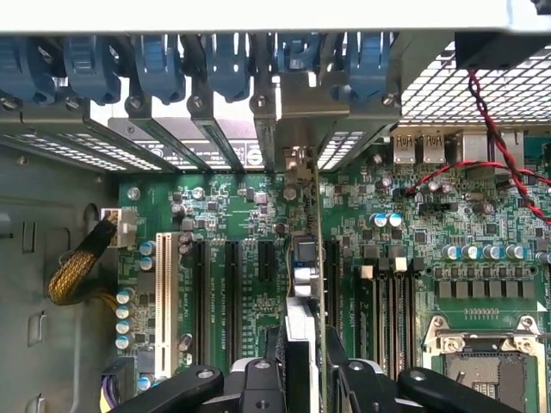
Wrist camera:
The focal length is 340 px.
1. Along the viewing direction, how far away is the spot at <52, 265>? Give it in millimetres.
167 mm
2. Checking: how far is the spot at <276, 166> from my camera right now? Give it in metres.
0.197 m
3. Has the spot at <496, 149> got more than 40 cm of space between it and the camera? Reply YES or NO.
NO
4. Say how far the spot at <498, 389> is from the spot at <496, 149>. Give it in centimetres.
14.8 cm
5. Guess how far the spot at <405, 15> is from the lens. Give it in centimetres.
6.7 cm
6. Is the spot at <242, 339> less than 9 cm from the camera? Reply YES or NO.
NO
